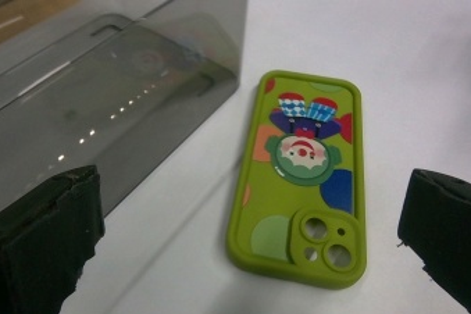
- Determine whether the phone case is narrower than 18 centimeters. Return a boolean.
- True
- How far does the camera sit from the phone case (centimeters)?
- Somewhere near 16.7 centimeters.
